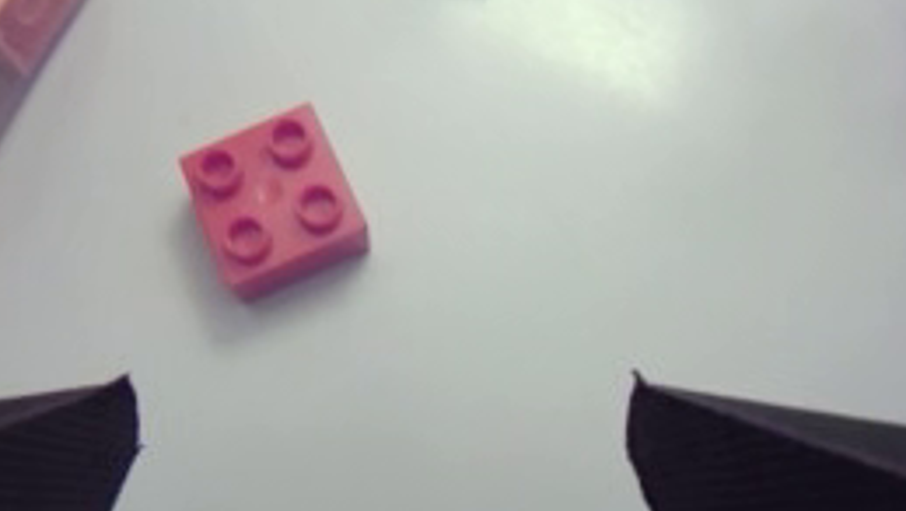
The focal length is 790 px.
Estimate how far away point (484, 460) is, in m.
0.165
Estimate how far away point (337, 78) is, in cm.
19.3
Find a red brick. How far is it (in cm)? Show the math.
Location: (278, 204)
Edges: (242, 132), (304, 277)
Apparent span = sqrt((304 - 242)^2 + (277 - 132)^2) = 158 px
Actual span: about 3.3 cm
Distance from the camera = focal length * actual span / apparent span = 790 * 3.3 / 158 = 16.5 cm
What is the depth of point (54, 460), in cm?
8.2
